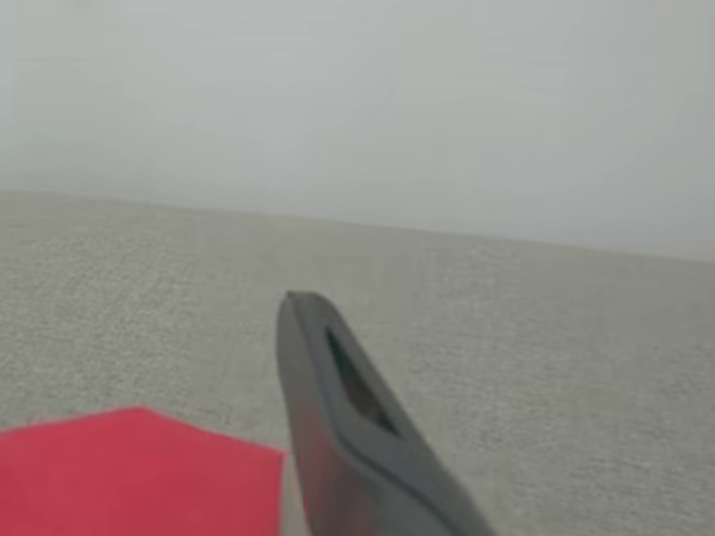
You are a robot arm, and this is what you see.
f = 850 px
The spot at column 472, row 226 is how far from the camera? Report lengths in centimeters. 64.7 centimeters
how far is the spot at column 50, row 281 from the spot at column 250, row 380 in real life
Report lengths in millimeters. 120 millimeters
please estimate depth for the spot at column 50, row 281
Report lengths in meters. 0.382 meters
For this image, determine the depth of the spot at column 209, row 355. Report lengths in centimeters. 34.1 centimeters
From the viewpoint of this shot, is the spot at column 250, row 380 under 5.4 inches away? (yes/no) no
